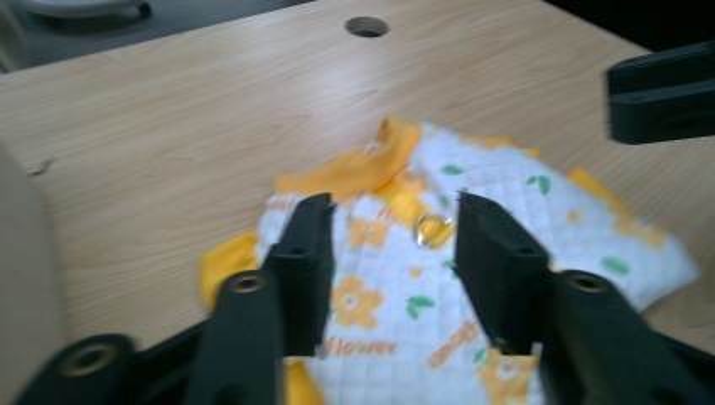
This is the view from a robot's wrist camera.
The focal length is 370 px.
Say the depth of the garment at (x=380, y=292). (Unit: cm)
Around 19.4 cm
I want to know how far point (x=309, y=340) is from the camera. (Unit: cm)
Around 7.8 cm
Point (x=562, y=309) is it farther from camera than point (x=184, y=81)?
Nope
